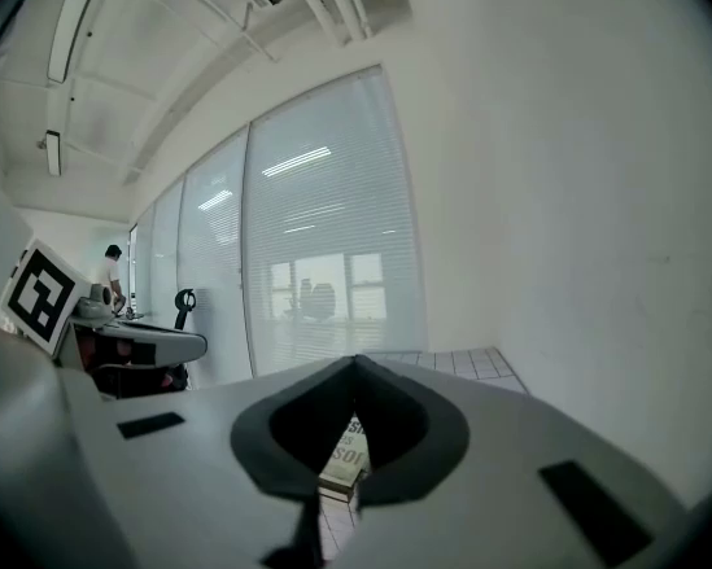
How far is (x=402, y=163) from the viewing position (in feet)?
2.541

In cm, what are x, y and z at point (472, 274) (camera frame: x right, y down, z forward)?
(45.9, -3.3, 70.3)

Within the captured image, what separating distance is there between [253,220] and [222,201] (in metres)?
0.431

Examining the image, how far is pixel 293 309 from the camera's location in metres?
1.030

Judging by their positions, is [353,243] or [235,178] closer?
[353,243]

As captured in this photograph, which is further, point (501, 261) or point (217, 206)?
point (217, 206)

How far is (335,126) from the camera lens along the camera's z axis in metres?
0.871

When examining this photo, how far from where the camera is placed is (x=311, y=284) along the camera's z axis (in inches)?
38.58

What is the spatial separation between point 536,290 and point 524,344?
0.167 m

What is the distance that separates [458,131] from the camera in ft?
2.130

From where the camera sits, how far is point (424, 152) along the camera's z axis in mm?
720

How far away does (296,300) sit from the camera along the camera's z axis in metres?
1.020

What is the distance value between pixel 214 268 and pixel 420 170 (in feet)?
4.878

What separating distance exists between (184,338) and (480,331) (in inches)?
34.31

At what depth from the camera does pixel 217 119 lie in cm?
127.3

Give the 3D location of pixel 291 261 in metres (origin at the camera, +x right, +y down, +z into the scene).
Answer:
(-0.350, -0.122, 1.016)

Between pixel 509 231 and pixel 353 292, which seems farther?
pixel 353 292
